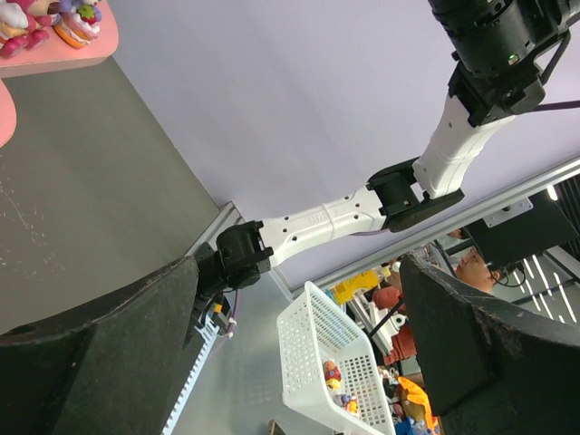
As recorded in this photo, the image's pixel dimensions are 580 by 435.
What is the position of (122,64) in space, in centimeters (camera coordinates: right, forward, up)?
(-36.5, 74.5, 32.6)

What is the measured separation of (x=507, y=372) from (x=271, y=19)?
2.474ft

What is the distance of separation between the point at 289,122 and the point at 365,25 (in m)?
0.238

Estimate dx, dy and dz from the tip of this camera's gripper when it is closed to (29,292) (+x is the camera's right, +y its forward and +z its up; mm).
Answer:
(-270, 205, -56)

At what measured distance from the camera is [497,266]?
966 millimetres

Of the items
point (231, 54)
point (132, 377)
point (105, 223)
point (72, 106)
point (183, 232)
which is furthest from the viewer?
point (231, 54)

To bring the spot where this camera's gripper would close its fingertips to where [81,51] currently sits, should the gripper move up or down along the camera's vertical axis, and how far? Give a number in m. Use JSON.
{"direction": "up", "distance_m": 0.154}

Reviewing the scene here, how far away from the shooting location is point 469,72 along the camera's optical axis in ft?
1.065

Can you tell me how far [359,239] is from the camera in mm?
862

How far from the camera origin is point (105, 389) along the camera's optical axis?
3.18 inches

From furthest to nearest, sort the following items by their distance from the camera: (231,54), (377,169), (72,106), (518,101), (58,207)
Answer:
1. (377,169)
2. (231,54)
3. (72,106)
4. (58,207)
5. (518,101)

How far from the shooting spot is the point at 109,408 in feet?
0.270

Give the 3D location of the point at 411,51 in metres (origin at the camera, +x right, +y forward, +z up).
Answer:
(0.228, 0.685, 0.325)

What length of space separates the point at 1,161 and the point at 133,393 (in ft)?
1.402

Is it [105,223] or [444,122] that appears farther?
[105,223]

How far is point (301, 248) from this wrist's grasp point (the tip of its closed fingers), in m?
0.400

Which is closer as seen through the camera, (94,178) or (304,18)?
(94,178)

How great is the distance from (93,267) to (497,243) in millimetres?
950

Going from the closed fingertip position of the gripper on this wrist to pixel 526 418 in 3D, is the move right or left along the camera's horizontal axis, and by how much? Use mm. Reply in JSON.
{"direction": "right", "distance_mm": 44}

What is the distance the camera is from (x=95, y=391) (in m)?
0.077

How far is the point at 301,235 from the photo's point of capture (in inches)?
21.07

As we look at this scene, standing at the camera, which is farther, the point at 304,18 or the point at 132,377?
the point at 304,18

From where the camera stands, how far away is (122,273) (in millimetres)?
473

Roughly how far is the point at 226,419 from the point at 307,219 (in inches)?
12.40

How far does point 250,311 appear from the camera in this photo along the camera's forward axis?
0.711 metres

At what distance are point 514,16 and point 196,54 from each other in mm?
618

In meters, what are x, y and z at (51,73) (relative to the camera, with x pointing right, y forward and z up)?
(-0.365, 0.524, 0.216)
